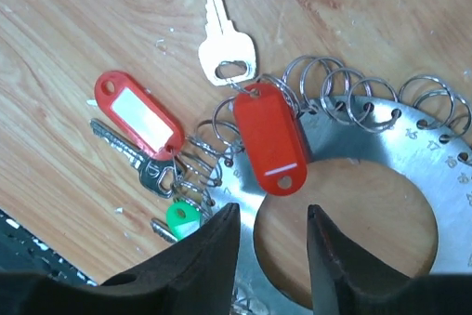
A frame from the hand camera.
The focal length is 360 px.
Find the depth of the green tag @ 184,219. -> 18.2cm
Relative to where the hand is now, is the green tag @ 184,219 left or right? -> Left
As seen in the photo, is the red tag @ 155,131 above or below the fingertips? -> Above
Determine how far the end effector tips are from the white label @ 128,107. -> 8.4cm
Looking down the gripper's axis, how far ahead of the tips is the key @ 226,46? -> 5.4cm
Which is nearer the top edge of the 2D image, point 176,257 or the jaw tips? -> The jaw tips
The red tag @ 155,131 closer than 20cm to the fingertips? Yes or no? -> Yes
